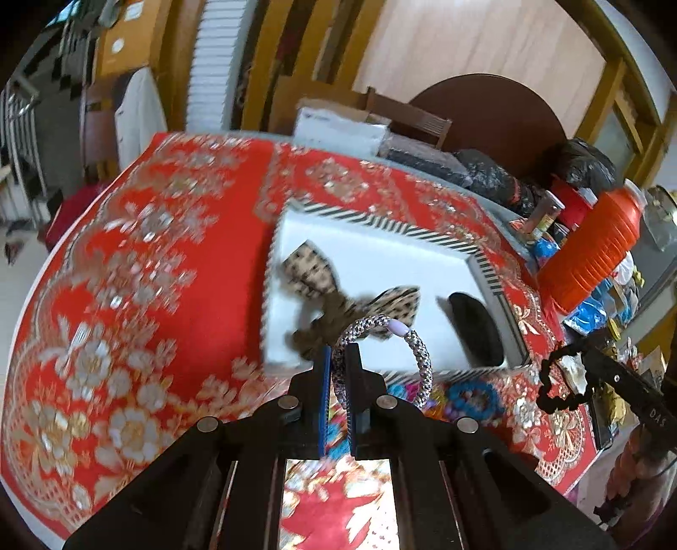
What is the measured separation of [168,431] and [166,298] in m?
0.134

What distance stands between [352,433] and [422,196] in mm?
574

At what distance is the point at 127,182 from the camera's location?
0.318 m

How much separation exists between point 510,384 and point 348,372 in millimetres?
302

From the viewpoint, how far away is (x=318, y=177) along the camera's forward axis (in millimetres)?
469

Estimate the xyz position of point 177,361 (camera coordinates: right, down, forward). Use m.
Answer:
(-0.142, 0.068, 0.190)

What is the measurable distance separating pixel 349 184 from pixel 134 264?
401 millimetres

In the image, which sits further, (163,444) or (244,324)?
(244,324)

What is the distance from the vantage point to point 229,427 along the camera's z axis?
68 mm

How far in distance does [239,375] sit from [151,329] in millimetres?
99

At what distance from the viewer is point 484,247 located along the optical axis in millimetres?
498

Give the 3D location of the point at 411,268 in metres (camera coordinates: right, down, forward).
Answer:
(0.103, -0.023, 0.360)

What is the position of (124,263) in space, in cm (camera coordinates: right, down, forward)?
(-25.3, -2.4, 22.8)

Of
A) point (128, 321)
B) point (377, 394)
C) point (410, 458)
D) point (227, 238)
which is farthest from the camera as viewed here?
point (227, 238)

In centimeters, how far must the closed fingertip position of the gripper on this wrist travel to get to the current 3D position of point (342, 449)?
11.5

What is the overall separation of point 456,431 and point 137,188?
1.622ft

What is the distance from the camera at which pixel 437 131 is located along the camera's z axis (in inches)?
35.80

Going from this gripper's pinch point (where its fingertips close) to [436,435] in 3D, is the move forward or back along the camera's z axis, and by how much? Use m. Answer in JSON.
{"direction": "back", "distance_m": 0.064}

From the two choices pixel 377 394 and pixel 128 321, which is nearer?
pixel 377 394

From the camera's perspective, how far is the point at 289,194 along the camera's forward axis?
15.84 inches

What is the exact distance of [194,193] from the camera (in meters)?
0.343

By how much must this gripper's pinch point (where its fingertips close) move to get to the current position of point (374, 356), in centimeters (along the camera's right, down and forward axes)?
(3.6, 3.8, 12.2)

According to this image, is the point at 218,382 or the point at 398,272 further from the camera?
the point at 398,272

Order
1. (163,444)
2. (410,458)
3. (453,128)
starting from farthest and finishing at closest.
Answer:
(453,128) → (163,444) → (410,458)

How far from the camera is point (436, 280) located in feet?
1.185

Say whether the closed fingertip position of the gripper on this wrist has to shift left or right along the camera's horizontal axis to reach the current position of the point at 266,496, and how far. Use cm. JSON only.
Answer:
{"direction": "left", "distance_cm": 1.6}

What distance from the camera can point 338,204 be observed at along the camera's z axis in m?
0.424
